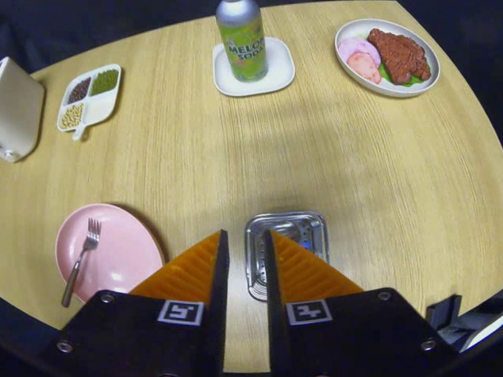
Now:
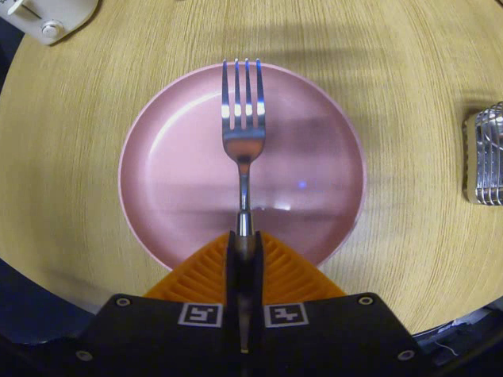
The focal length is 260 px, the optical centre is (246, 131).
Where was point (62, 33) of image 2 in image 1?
[18, 157]
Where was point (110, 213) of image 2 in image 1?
[59, 281]
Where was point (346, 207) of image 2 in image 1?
hidden
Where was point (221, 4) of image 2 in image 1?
[104, 148]
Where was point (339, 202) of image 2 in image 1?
hidden
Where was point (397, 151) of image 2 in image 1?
hidden
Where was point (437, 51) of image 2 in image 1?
[245, 172]
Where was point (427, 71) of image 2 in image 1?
[230, 193]
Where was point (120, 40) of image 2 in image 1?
[52, 172]
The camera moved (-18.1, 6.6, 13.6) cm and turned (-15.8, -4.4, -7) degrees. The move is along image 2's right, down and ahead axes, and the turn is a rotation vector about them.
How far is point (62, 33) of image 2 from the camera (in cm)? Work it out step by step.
Match in image 1: (18, 157)
Lens distortion: too large to triangulate
Depth ≈ 29.1 cm
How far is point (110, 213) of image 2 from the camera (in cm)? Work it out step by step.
Match in image 1: (59, 281)
Lens distortion: too large to triangulate
Depth ≈ 23.4 cm
